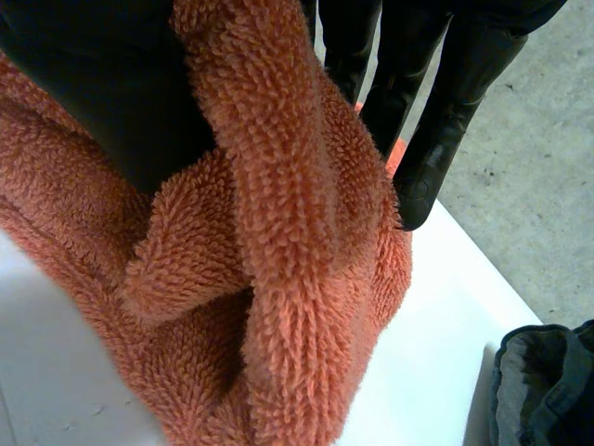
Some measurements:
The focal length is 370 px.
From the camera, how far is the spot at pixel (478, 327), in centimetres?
29.6 cm.

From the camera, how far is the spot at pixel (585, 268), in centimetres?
45.2 cm.

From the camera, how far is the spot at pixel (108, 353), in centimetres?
9.8 cm.

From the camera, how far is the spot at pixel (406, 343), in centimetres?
20.4 cm.

